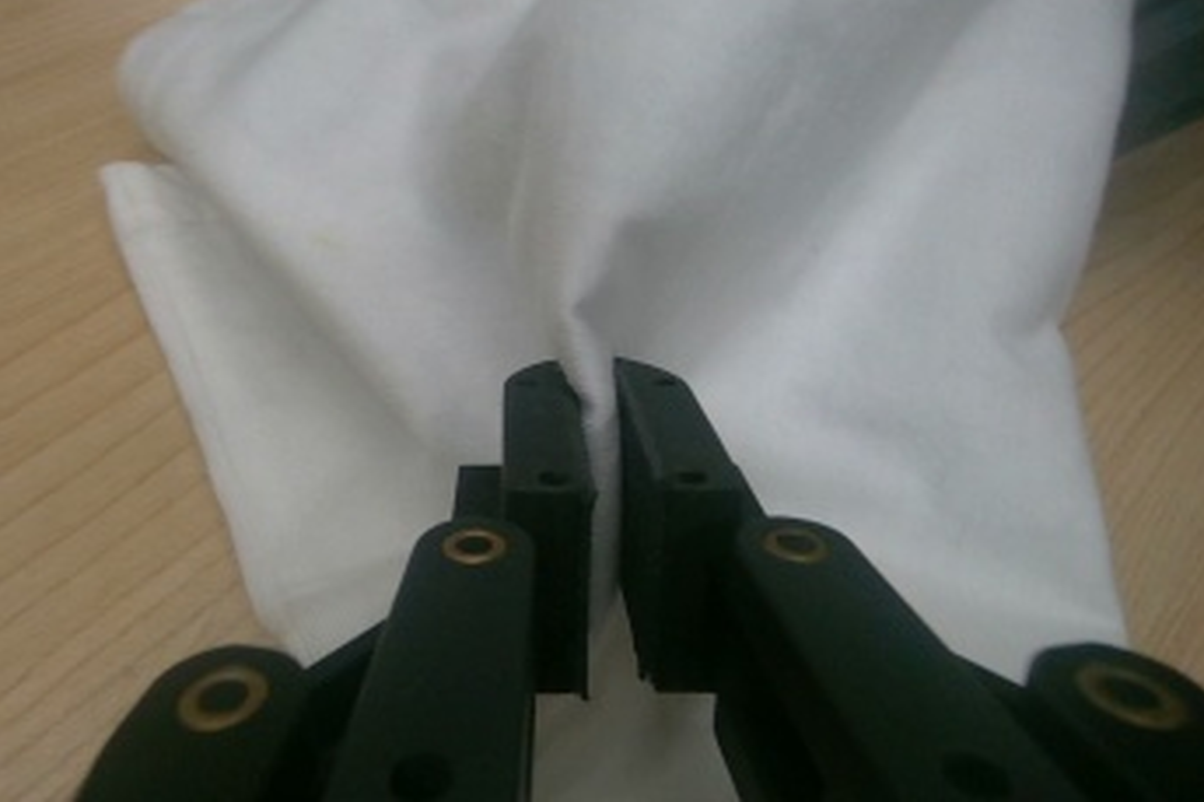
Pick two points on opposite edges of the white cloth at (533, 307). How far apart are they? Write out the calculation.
Real size ≈ 17.6 cm
Edge pixels: (146, 300), (1059, 318)
Size in pixels = √((1059 − 146)² + (318 − 300)²) = 913 px
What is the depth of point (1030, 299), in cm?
13.5
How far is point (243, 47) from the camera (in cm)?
18.4
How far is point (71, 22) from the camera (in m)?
0.200
